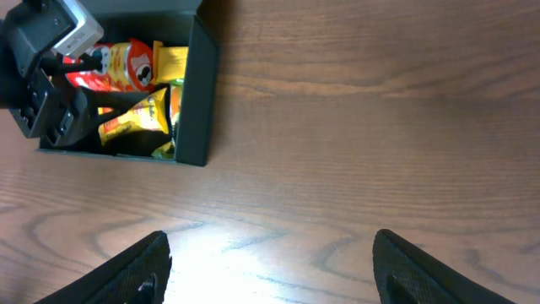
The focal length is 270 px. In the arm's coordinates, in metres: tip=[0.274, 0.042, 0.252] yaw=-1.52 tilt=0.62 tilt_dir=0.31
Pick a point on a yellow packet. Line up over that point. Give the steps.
Yellow packet: at (170, 62)
Going straight down, the gripper lands at: (306, 213)
Error right in the picture ~ -0.183 m
Error up in the picture ~ 0.204 m
Picture right, in the arm's axes = (cos(yaw), sin(yaw)) = (cos(-1.52), sin(-1.52)) = (0.051, -0.999)
Picture up, in the arm's axes = (-sin(yaw), cos(yaw)) = (0.999, 0.051)
Move = error right * picture right + error up * picture up = -0.183 * (0.051, -0.999) + 0.204 * (0.999, 0.051) = (0.194, 0.193) m
Goal = tip + move = (0.274, 0.042) + (0.194, 0.193) = (0.468, 0.235) m
Distance to move = sqrt(0.194**2 + 0.193**2) = 0.274 m
Already lined up (within 0.02 m)? 0.274 >= 0.02, so no
